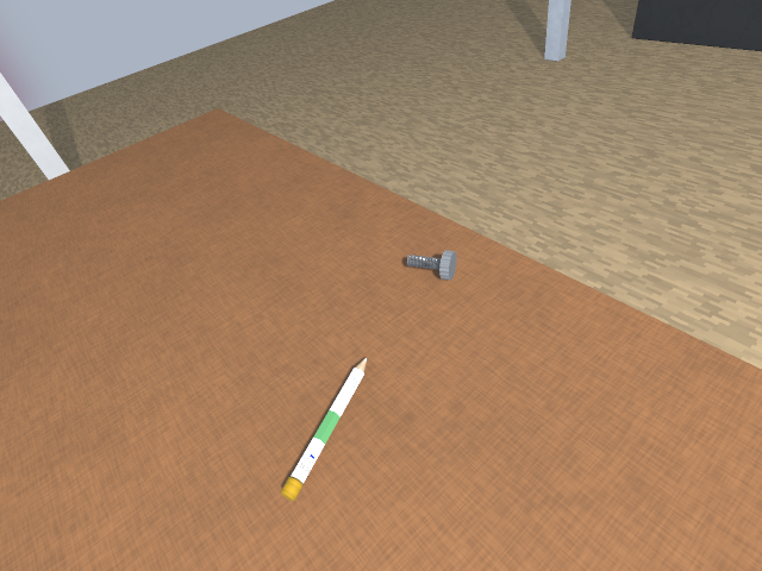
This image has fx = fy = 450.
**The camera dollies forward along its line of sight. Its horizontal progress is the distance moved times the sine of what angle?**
48 degrees

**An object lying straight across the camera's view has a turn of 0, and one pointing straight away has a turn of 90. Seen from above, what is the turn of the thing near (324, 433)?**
65 degrees

